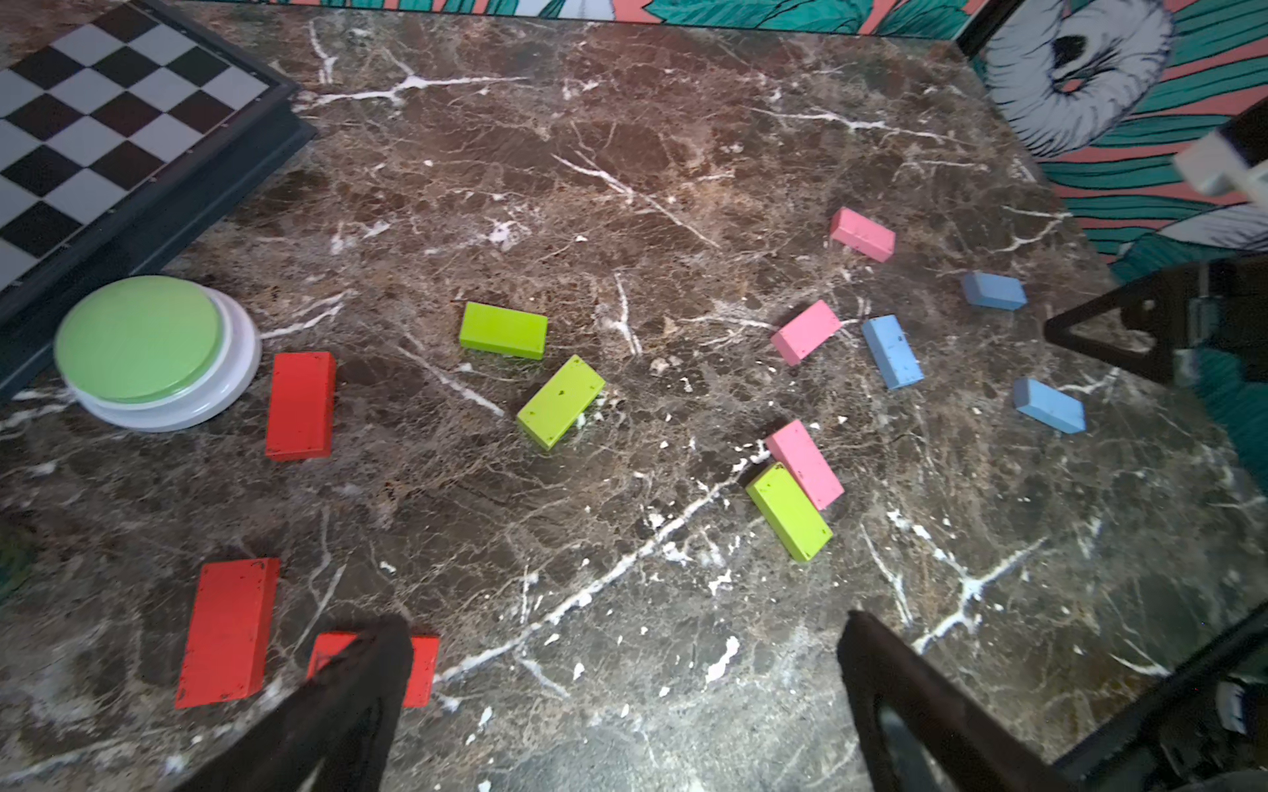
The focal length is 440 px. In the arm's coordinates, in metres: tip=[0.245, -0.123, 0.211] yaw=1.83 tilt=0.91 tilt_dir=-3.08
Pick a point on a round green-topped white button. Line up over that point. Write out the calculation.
Round green-topped white button: pixel (143, 342)
Where the gripper would land: (542, 609)
Error right in the picture: about -0.228 m
Error up in the picture: about 0.127 m
Picture right, in the arm's axes = (cos(yaw), sin(yaw)) = (cos(1.83), sin(1.83)) = (-0.256, 0.967)
Picture up, in the arm's axes = (-sin(yaw), cos(yaw)) = (-0.967, -0.256)
Move = error right * picture right + error up * picture up = -0.228 * (-0.256, 0.967) + 0.127 * (-0.967, -0.256) = (-0.064, -0.253) m
Target = tip + move = (0.245, -0.123) + (-0.064, -0.253) = (0.181, -0.376) m
Distance to move = sqrt((-0.064)^2 + (-0.253)^2) = 0.261 m
Lined up before moving (within 0.02 m)? 0.261 >= 0.02, so no
